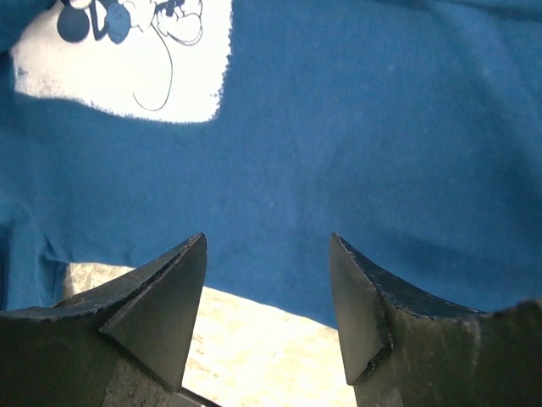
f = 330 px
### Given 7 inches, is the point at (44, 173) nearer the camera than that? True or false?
false

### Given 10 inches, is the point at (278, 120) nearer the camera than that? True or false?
true

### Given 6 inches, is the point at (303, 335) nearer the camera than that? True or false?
false

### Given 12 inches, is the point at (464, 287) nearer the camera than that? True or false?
true

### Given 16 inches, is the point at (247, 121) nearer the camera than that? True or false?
true

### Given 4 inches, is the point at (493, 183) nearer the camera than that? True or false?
false

